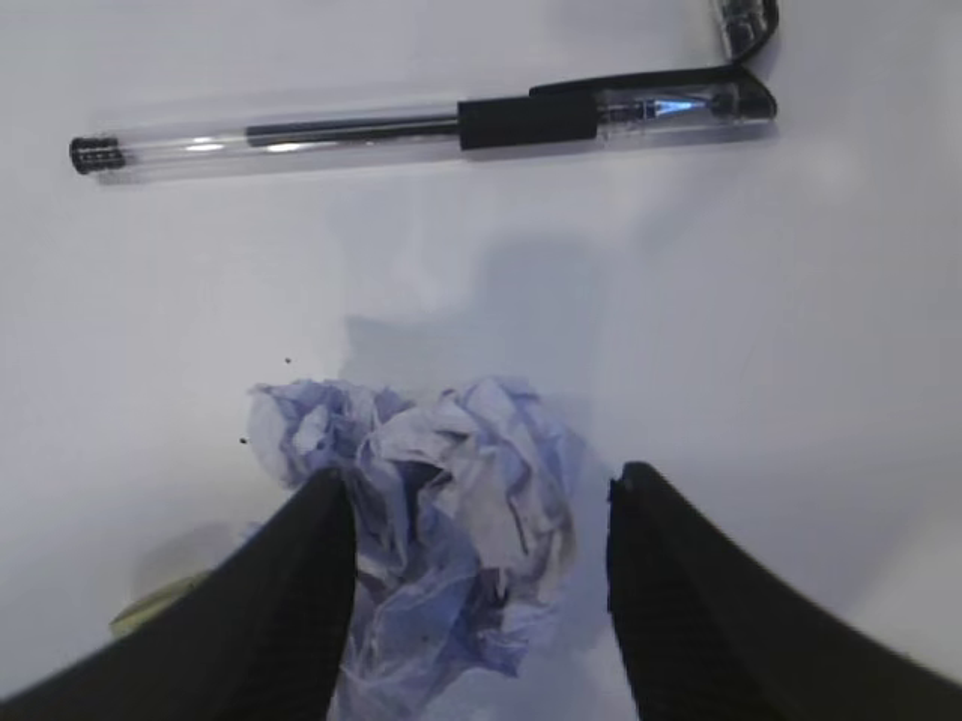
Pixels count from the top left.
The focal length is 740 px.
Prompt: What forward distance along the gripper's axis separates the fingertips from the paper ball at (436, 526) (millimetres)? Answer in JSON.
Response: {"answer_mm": 11}

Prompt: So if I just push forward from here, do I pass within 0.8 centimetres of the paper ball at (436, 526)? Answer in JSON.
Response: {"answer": false}

